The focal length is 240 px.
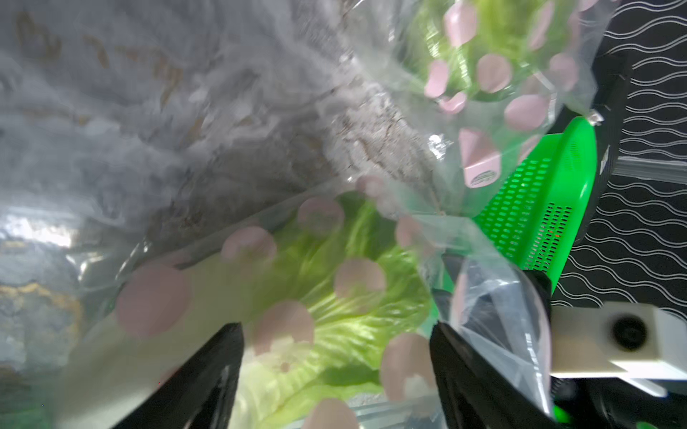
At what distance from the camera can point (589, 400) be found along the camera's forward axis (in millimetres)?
216

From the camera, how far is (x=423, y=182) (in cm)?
28.8

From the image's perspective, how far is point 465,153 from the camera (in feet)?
0.633

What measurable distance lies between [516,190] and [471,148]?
0.162m

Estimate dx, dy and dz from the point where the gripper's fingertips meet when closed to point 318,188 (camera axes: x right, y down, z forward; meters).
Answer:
(-0.017, -0.062, 0.106)

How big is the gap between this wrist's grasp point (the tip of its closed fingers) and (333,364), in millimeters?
25

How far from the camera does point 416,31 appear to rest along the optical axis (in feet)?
0.546

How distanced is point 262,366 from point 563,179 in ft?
1.790

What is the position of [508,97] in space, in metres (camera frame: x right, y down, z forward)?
(0.128, -0.074, 0.180)

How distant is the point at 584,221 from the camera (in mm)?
613

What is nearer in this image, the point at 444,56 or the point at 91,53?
the point at 91,53

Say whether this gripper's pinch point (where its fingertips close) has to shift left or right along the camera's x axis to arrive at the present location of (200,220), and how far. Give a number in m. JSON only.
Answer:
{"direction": "left", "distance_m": 0.089}

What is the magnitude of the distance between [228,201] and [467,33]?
19.7 cm

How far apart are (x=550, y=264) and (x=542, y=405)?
0.372m

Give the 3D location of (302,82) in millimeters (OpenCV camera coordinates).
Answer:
(-25, -80, 172)

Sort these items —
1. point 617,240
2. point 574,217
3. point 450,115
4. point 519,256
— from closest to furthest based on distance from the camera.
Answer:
point 450,115 < point 519,256 < point 574,217 < point 617,240

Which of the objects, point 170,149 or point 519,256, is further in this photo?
point 519,256

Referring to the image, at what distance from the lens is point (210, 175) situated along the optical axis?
15.2cm

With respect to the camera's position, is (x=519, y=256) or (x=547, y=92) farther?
(x=519, y=256)

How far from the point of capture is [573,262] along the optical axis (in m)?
0.694

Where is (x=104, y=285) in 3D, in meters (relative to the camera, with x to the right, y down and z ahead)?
(-0.132, 0.044, 0.136)

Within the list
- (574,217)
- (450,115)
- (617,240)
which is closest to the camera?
(450,115)

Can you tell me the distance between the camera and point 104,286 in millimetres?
135

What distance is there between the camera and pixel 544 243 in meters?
0.446

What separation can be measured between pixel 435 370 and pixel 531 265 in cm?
48.6

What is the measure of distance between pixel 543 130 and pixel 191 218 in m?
0.257

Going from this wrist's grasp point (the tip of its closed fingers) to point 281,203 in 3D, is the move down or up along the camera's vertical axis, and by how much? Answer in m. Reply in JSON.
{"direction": "up", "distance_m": 0.050}
